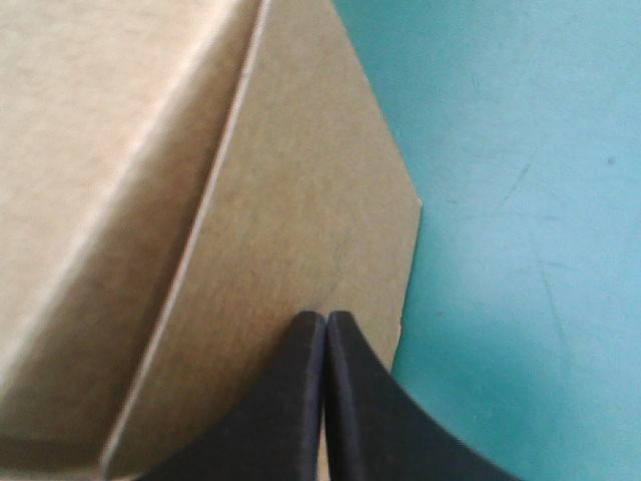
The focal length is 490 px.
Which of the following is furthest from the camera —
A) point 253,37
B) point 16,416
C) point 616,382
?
point 616,382

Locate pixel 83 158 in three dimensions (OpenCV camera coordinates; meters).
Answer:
(-0.034, -0.008, 0.072)

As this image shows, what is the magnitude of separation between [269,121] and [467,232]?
17.0 cm

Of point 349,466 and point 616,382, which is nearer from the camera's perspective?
point 349,466

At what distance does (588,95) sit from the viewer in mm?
236

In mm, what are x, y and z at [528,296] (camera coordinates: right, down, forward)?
(94, 36, 224)

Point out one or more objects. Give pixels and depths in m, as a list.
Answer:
- board (281, 200): 0.105 m

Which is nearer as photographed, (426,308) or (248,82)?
(248,82)

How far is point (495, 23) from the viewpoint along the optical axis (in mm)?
262

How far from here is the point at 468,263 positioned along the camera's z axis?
9.35 inches

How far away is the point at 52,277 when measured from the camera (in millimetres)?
65

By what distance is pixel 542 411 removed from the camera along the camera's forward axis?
0.697 ft

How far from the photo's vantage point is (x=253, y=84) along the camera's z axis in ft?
0.285

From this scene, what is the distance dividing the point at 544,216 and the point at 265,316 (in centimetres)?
17.0

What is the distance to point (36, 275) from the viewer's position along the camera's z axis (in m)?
0.065

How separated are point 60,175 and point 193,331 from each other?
33mm

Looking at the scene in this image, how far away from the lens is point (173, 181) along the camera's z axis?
0.247ft

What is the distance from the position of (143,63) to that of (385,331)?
162 mm
